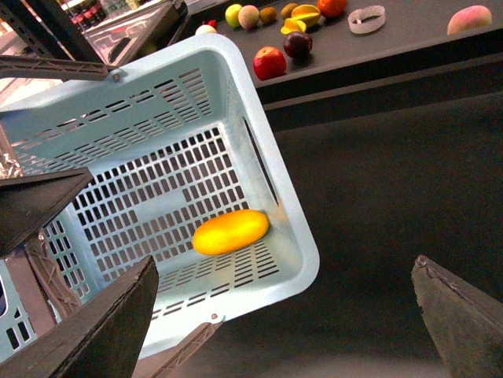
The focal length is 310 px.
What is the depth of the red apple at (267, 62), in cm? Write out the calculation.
Real size ≈ 9.3 cm
Edges: (253, 67), (285, 57)
Size in pixels = √((285 − 253)² + (67 − 57)²) = 34 px
Depth = focal length × real size ÷ size in pixels = 310 × 9.3 ÷ 34 = 84.8 cm
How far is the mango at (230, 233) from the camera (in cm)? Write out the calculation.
Real size ≈ 5.6 cm
Edges: (224, 214), (236, 250)
Size in pixels = √((236 − 224)² + (250 − 214)²) = 38 px
Depth = focal length × real size ÷ size in pixels = 310 × 5.6 ÷ 38 = 45.7 cm
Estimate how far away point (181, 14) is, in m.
1.314
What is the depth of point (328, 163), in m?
0.644
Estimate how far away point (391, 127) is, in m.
0.638
